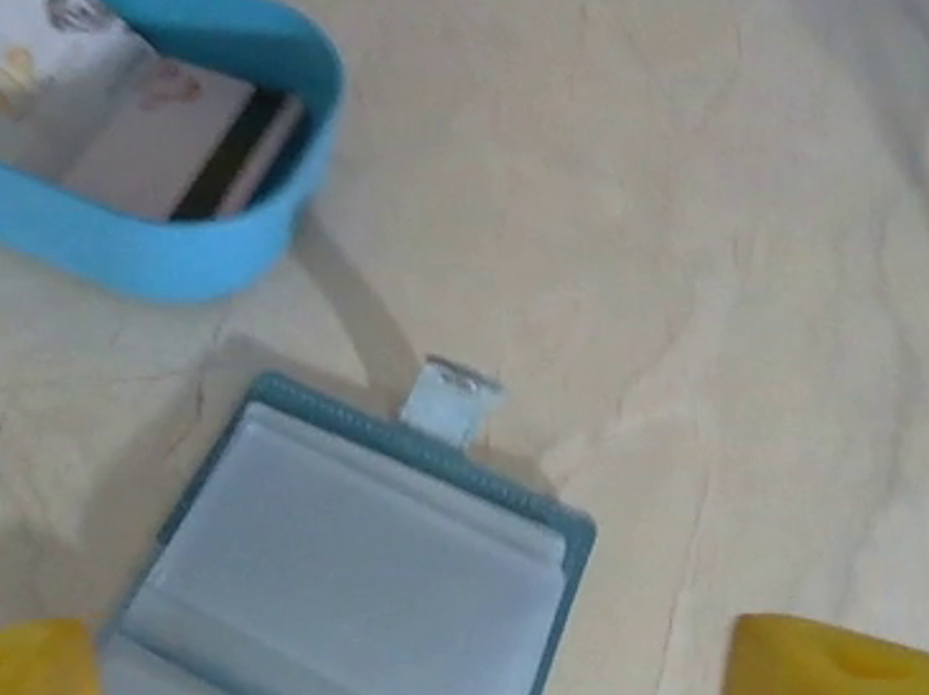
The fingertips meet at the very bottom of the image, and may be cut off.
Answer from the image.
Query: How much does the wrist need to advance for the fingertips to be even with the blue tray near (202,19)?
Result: 27 cm
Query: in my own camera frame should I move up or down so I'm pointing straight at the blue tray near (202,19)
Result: up
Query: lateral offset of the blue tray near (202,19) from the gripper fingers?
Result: left by 7 cm
